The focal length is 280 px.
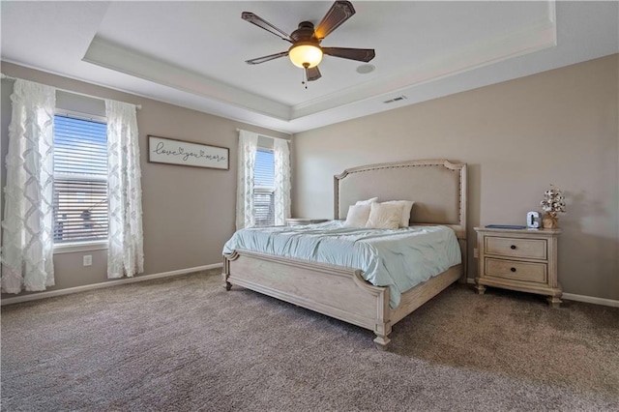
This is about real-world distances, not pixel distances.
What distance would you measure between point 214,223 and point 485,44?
430 centimetres

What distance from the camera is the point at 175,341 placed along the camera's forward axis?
2133 mm

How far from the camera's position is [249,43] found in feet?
9.82

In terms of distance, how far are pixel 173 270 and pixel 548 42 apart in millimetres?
5154

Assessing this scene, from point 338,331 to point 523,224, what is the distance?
258 cm

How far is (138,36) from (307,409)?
3.52m

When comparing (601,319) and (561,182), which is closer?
(601,319)

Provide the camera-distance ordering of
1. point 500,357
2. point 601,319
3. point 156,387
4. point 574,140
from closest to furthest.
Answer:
point 156,387, point 500,357, point 601,319, point 574,140

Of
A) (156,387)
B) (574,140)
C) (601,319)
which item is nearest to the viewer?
(156,387)

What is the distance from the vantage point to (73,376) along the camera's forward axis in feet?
5.60

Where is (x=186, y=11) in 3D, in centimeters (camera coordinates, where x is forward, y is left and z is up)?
(248, 108, 171)

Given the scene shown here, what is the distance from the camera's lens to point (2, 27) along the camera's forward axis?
2363 millimetres

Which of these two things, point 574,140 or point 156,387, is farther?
point 574,140

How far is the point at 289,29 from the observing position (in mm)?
2803

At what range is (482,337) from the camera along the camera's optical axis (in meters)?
2.19

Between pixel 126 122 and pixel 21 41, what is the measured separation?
119 centimetres

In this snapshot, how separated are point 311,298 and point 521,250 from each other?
226 cm

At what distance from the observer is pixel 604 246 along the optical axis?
9.37ft

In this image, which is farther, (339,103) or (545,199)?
(339,103)

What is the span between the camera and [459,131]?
3752 mm

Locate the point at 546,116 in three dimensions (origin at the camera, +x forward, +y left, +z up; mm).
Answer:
(3152, -2640, 995)

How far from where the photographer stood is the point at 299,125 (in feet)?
17.4

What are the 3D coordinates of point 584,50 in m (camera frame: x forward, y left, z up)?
(2.74, -2.66, 1.50)
